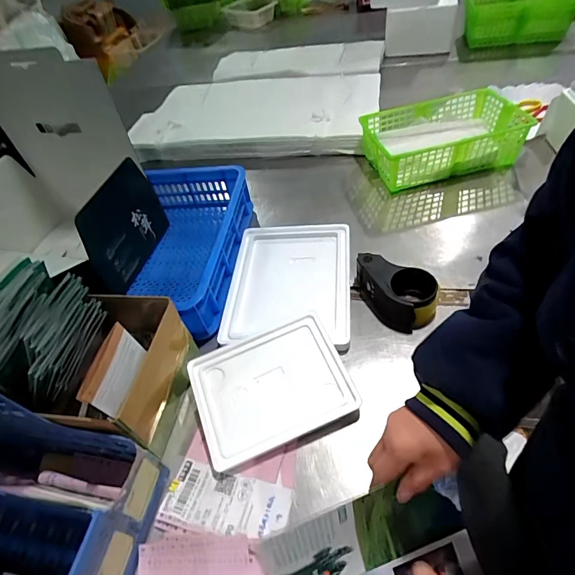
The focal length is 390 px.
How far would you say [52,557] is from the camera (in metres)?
0.50

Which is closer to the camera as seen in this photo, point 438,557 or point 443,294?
point 438,557

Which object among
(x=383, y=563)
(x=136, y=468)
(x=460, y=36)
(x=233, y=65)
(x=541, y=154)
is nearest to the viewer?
(x=383, y=563)

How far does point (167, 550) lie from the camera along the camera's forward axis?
47.9cm

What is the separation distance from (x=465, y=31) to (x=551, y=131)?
0.70m

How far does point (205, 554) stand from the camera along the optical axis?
18.56 inches

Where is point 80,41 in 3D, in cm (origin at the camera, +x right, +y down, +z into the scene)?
(-118.0, -140.8, 220.6)

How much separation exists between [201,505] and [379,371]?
0.32 m

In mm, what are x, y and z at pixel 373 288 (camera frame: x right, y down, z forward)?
(150, 2, 673)

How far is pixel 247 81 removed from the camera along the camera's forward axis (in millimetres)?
1191

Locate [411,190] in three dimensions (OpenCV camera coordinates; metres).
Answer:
(0.287, -0.225, 0.897)

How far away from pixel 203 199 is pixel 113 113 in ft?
0.85

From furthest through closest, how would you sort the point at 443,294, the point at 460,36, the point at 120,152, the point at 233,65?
the point at 460,36
the point at 233,65
the point at 120,152
the point at 443,294

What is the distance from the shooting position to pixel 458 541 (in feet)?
1.40

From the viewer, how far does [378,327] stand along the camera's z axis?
67.4 cm

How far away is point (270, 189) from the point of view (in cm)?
96.4

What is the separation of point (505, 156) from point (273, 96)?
2.567 feet

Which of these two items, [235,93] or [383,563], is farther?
[235,93]

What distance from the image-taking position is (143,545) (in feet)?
1.59

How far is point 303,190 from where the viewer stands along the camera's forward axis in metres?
0.97

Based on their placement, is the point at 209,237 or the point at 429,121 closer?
the point at 209,237

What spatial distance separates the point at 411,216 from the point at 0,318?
2.472ft

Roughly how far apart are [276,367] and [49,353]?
0.31 meters
